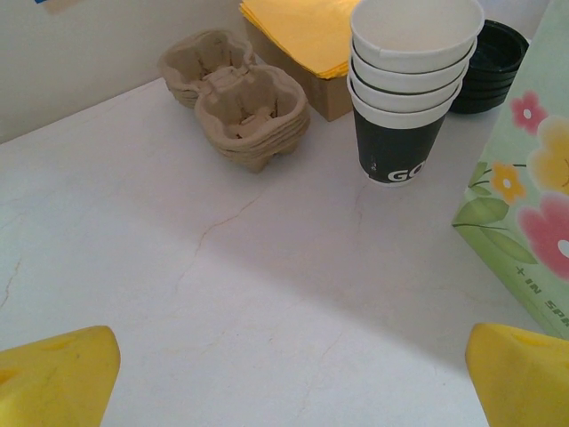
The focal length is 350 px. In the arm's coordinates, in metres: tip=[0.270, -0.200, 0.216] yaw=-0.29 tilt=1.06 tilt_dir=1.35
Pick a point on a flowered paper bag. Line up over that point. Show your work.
Flowered paper bag: at (512, 217)
Going straight down, the gripper lands at: (325, 412)
Gap right in the picture ≈ 0.140 m
Gap up in the picture ≈ 0.109 m
Picture right, in the arm's axes = (cos(yaw), sin(yaw)) = (cos(-0.29), sin(-0.29)) = (0.958, -0.286)
Picture up, in the arm's axes = (-sin(yaw), cos(yaw)) = (0.286, 0.958)
Move = gap right × picture right + gap up × picture up = 0.140 × (0.958, -0.286) + 0.109 × (0.286, 0.958) = (0.165, 0.064) m
New position = tip + move = (0.270, -0.200) + (0.165, 0.064) = (0.435, -0.136) m
Length of the move = √(0.165² + 0.064²) = 0.177 m
Lined up before the move (within 0.02 m)? 0.177 ≥ 0.02, so no
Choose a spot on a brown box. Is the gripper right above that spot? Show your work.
Brown box: at (329, 95)
Going straight down, the gripper lands at: (325, 412)
Gap right in the picture ≈ 0.027 m
Gap up in the picture ≈ 0.301 m
Picture right, in the arm's axes = (cos(yaw), sin(yaw)) = (cos(-0.29), sin(-0.29)) = (0.958, -0.286)
Picture up, in the arm's axes = (-sin(yaw), cos(yaw)) = (0.286, 0.958)
Move = gap right × picture right + gap up × picture up = 0.027 × (0.958, -0.286) + 0.301 × (0.286, 0.958) = (0.112, 0.281) m
New position = tip + move = (0.270, -0.200) + (0.112, 0.281) = (0.382, 0.081) m
Length of the move = √(0.112² + 0.281²) = 0.302 m
Lined up (within 0.02 m)? 0.302 ≥ 0.02, so no
